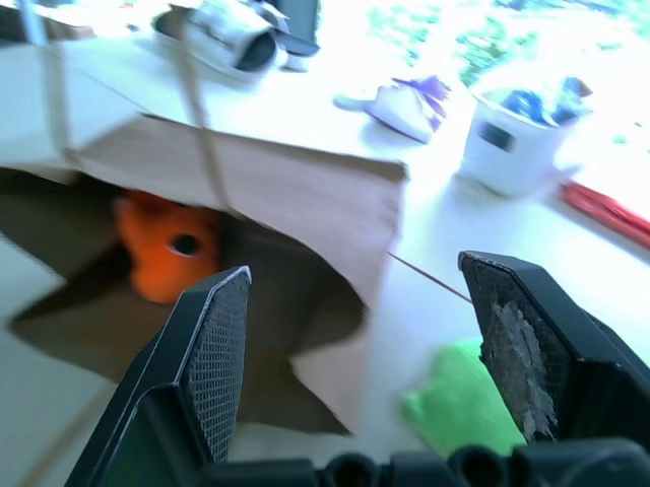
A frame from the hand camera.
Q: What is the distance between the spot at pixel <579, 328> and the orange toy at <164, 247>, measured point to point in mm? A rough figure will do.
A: 238mm
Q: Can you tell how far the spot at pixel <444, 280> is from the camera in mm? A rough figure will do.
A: 331mm
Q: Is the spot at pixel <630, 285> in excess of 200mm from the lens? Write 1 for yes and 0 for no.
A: 1
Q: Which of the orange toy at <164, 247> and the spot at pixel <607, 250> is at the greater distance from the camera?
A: The spot at pixel <607, 250>
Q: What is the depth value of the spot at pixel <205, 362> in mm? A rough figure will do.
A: 70mm
